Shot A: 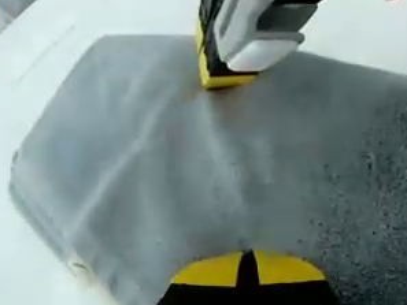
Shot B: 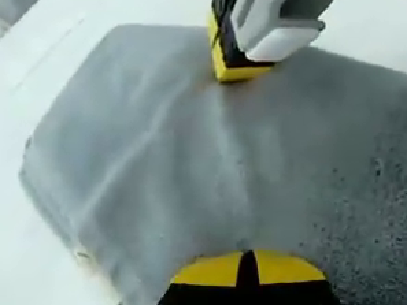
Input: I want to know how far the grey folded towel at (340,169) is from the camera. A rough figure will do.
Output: It's 12 cm away.
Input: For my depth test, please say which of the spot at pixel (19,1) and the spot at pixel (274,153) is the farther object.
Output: The spot at pixel (19,1) is more distant.
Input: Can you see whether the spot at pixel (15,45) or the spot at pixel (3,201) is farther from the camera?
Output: Farther: the spot at pixel (15,45)
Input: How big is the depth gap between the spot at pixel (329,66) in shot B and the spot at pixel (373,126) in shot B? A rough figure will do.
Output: The spot at pixel (329,66) in shot B sits 3 cm further back.
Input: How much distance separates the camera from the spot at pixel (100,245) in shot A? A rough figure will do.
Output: It's about 15 cm away.
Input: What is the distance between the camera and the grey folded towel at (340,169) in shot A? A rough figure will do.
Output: Depth: 12 cm.
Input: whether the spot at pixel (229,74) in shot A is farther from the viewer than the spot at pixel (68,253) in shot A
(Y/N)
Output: N.
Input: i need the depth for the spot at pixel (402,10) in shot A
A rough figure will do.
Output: The spot at pixel (402,10) in shot A sits about 16 cm away.
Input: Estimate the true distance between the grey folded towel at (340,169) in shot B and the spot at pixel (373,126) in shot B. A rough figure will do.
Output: About 3 cm.
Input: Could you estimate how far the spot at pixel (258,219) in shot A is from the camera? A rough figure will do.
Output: Somewhere near 12 cm.
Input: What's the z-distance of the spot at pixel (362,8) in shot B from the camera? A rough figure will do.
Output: 17 cm.
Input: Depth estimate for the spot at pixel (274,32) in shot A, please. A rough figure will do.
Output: Around 9 cm.
